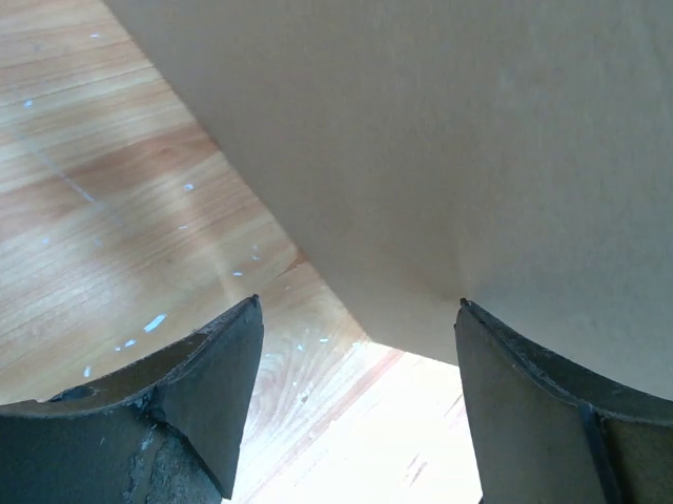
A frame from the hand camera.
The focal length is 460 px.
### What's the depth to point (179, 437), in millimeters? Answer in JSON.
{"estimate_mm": 81}

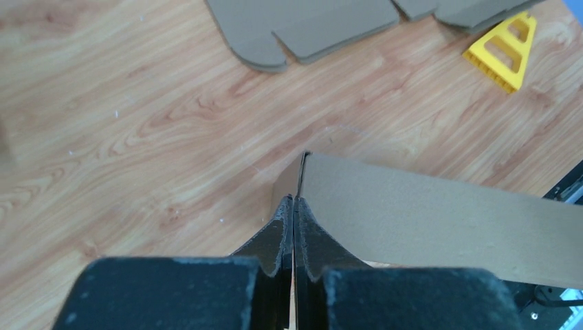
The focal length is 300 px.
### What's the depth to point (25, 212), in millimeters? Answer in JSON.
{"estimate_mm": 313}

